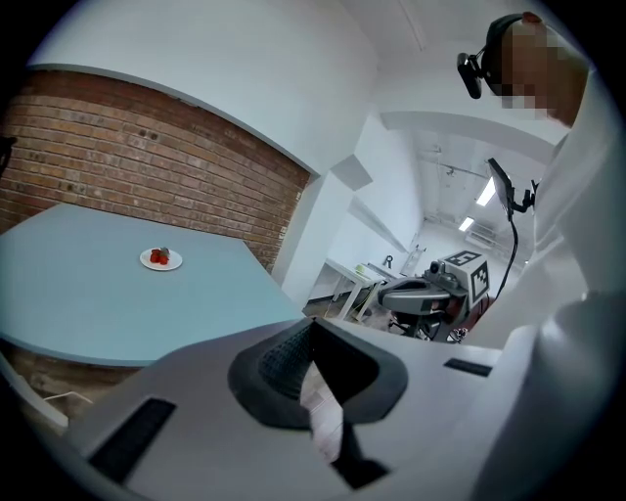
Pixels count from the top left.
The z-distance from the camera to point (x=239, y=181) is 815 mm.
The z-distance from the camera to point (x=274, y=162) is 908 mm.
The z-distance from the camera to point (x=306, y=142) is 846 mm.
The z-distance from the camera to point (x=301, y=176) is 1095 mm.
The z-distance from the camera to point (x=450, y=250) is 3947 mm.
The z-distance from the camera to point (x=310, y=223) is 1109 mm.
